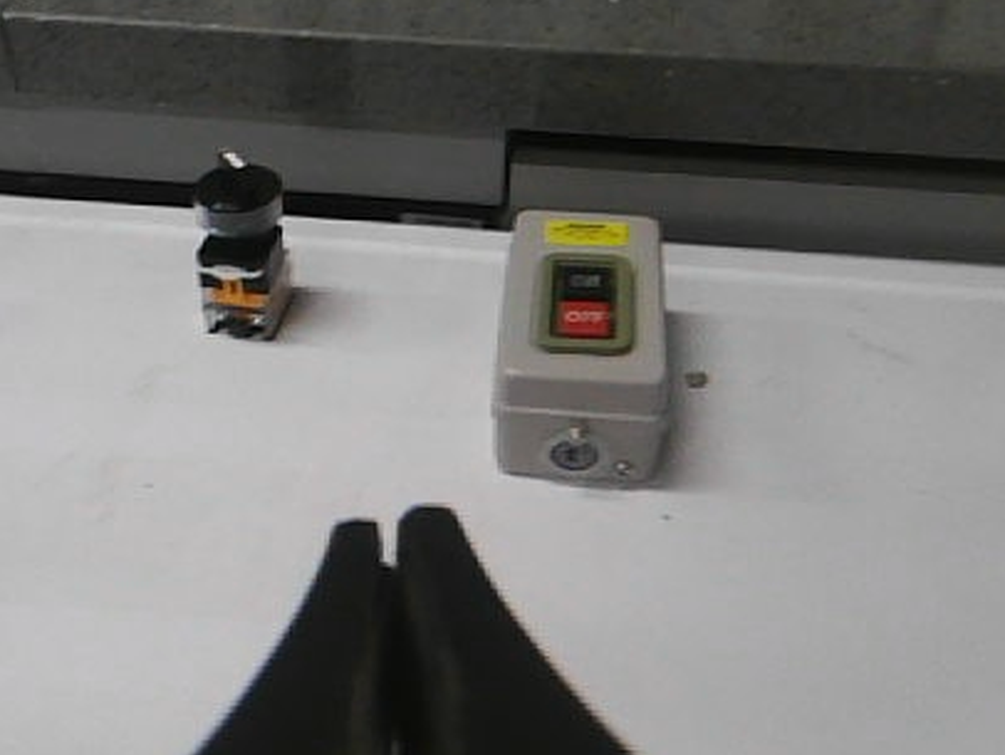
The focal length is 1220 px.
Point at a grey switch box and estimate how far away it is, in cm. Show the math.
Position in the image: (580, 402)
Opposite edges: (499, 341), (664, 353)
Span in pixels = √((664 − 499)² + (353 − 341)²) = 165 px
True span ≈ 5.6 cm
Depth = focal length × true span ÷ span in pixels = 1220 × 5.6 ÷ 165 = 41.4 cm
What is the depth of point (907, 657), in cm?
37.3
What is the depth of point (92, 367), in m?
0.486
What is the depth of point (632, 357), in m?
0.411
